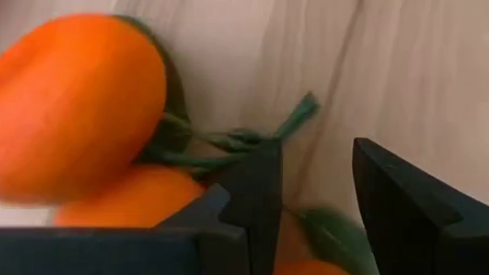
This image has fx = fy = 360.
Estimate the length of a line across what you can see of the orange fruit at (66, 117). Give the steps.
Actual size ≈ 3.8 cm
Edges: (2, 53), (120, 171)
Size in pixels = √((120 - 2)² + (171 - 53)²) = 167 px
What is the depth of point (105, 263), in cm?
3.6
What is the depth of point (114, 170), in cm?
8.3
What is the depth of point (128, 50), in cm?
8.2
